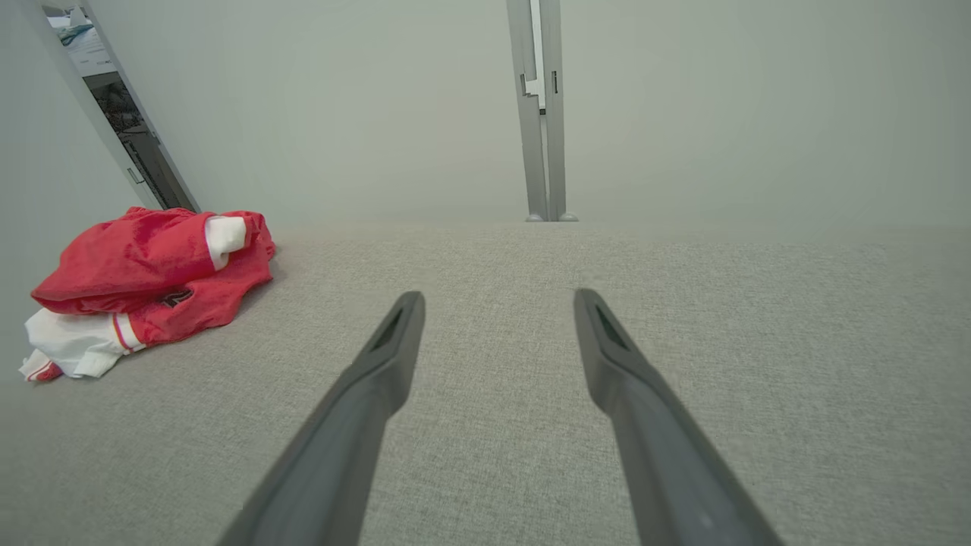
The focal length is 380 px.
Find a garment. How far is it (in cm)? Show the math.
Position in the image: (156, 274)
Edges: (112, 221), (162, 343)
Apparent span = √((162 − 112)² + (343 − 221)²) = 132 px
True span ≈ 12.7 cm
Depth = focal length × true span / apparent span = 380 × 12.7 / 132 = 36.6 cm
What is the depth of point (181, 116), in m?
0.894
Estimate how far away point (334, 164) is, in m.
0.844
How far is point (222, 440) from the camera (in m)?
0.252
